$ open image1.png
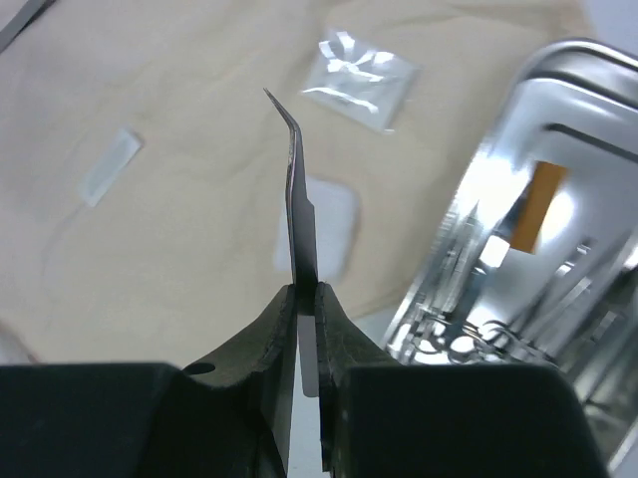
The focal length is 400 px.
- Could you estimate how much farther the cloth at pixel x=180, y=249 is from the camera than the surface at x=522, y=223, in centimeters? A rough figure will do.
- about 6 centimeters
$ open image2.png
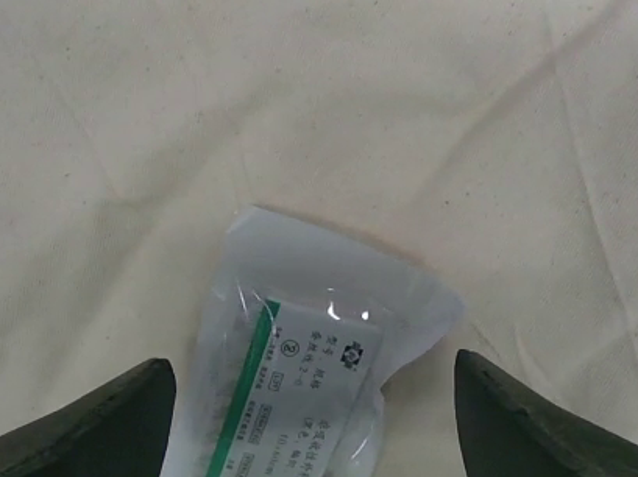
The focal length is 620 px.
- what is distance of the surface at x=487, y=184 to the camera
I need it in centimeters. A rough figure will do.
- about 15 centimeters
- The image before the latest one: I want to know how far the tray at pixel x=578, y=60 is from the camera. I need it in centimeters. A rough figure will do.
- about 22 centimeters
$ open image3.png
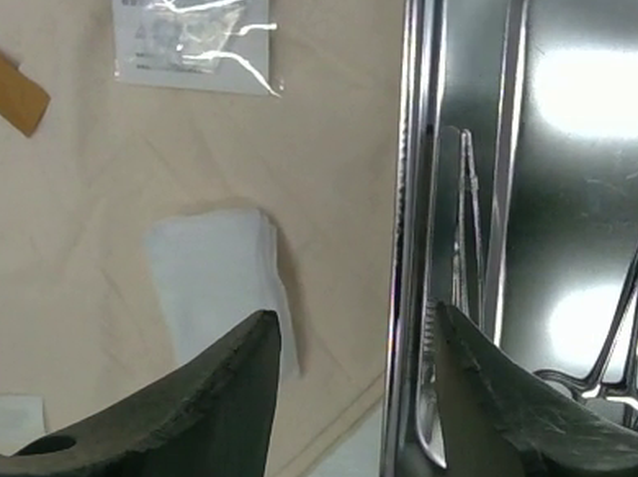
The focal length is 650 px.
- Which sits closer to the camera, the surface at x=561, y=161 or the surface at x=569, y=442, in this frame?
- the surface at x=569, y=442
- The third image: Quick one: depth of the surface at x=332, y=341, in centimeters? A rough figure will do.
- about 26 centimeters
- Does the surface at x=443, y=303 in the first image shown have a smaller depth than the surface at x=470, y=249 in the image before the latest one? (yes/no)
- no
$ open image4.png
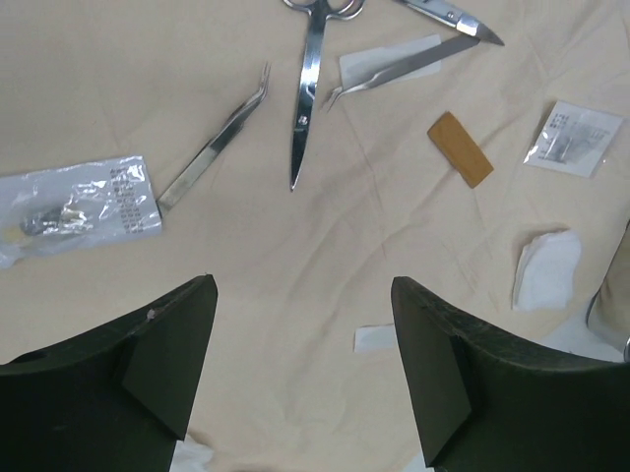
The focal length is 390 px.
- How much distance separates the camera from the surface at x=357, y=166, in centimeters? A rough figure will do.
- about 26 centimeters
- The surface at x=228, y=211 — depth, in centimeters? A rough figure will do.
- about 26 centimeters
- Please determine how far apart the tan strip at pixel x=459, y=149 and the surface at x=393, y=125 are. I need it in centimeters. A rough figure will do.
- about 5 centimeters
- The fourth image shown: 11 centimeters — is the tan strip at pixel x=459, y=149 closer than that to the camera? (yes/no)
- no
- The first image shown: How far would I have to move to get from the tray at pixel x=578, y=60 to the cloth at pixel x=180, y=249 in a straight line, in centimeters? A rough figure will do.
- about 30 centimeters
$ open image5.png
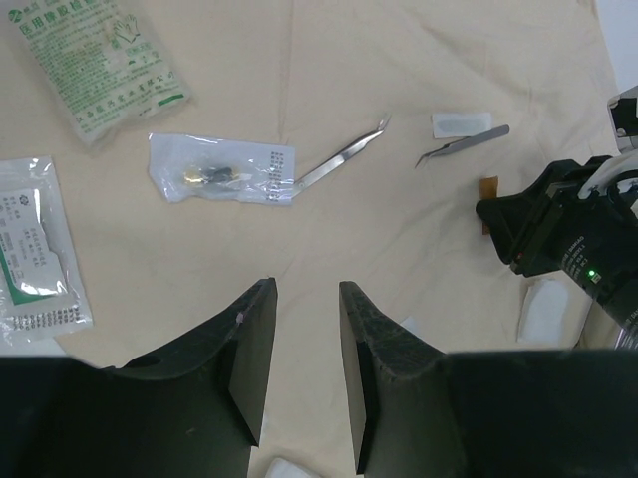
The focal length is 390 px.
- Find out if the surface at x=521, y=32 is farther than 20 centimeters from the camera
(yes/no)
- yes
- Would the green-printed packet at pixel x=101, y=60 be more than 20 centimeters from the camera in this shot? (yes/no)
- yes
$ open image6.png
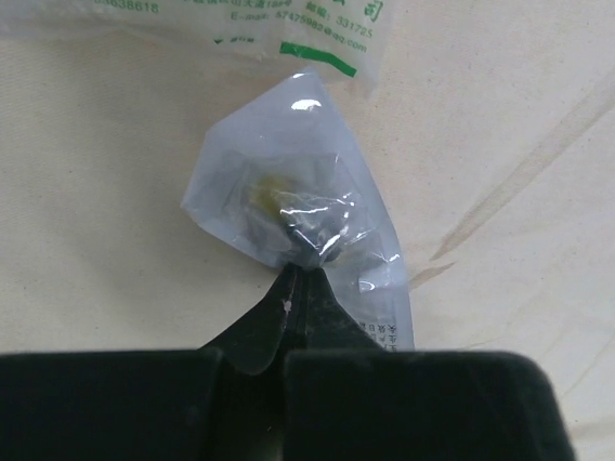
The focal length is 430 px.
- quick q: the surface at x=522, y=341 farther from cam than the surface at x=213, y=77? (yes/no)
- yes
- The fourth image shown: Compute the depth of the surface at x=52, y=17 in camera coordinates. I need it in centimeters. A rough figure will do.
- about 20 centimeters
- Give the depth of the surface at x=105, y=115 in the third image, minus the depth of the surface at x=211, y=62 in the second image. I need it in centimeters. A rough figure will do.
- 12 centimeters
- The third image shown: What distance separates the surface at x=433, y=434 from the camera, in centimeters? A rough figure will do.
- about 24 centimeters
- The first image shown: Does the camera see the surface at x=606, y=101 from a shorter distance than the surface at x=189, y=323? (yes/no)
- yes
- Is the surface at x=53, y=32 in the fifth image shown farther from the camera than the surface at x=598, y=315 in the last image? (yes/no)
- yes
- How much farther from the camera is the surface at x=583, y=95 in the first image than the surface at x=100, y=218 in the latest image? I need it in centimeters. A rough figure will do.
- 11 centimeters
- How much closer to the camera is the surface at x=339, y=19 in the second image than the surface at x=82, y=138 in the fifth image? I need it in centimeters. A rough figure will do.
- 12 centimeters
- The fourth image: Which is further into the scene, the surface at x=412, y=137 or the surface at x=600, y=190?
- the surface at x=600, y=190
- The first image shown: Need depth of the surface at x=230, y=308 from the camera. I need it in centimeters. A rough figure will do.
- about 31 centimeters
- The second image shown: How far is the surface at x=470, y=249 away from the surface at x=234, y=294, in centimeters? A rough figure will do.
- about 6 centimeters
